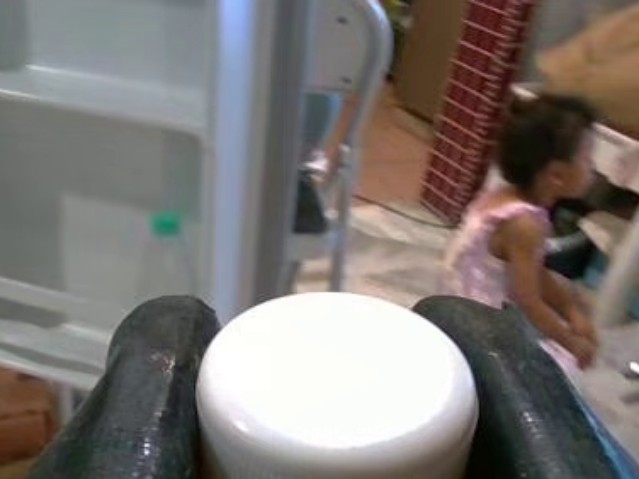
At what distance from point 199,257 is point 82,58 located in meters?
0.230

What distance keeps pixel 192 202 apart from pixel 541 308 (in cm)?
89.4

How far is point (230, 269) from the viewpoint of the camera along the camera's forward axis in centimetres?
69.2

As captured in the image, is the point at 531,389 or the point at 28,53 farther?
the point at 28,53

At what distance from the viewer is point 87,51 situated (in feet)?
2.218

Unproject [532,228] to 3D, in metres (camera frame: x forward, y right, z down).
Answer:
(1.343, 0.401, -0.020)

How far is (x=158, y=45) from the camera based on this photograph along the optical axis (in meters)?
0.659

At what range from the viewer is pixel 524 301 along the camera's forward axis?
1384mm

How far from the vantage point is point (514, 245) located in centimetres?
135.7

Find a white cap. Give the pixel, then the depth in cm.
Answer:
(337, 413), 6.5 cm

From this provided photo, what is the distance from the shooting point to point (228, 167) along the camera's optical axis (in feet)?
2.077

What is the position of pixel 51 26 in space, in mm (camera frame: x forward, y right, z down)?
(670, -265, -210)

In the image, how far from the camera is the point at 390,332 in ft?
0.255

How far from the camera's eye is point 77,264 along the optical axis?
0.805 metres

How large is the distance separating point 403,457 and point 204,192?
0.610 m

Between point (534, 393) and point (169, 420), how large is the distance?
3.7cm

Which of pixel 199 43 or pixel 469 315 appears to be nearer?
pixel 469 315
